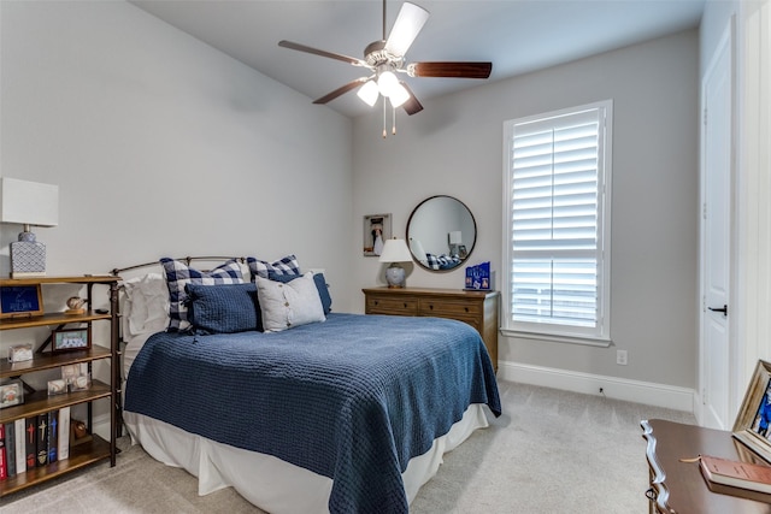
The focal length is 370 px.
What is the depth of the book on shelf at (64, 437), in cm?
205.1
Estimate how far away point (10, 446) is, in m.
1.867
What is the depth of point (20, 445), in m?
1.895
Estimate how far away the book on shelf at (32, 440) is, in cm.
194.3
